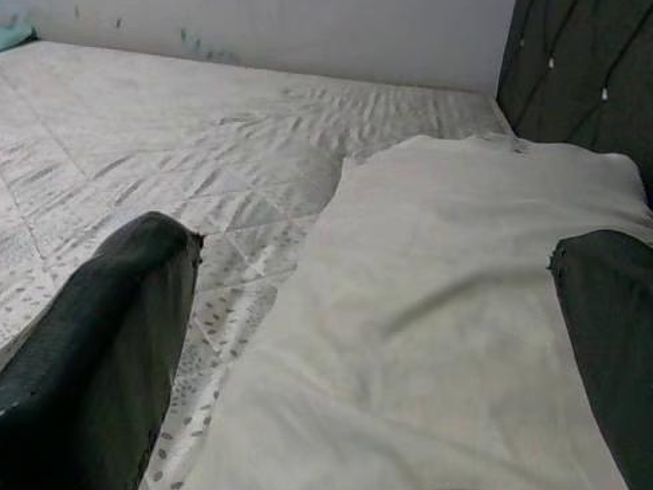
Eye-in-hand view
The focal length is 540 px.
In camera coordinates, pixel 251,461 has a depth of 25.2 cm.
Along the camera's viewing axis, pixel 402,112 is 117.0 cm out.
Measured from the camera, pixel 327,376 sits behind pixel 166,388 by 17.0 cm.
